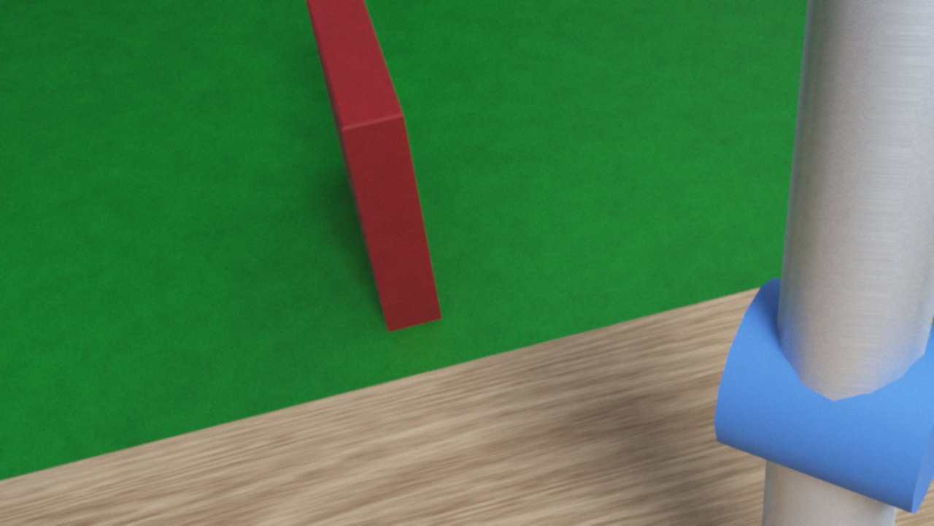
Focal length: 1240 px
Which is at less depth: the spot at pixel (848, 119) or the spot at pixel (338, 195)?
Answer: spot at pixel (848, 119)
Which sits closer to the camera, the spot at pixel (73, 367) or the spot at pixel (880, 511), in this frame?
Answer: spot at pixel (880, 511)
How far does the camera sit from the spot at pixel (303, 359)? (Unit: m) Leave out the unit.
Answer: 2.01
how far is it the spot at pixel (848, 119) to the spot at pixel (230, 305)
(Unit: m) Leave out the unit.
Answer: 1.87
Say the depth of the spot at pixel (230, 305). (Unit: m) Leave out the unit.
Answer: 2.12
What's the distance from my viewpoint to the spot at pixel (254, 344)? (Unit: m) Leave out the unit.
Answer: 2.05
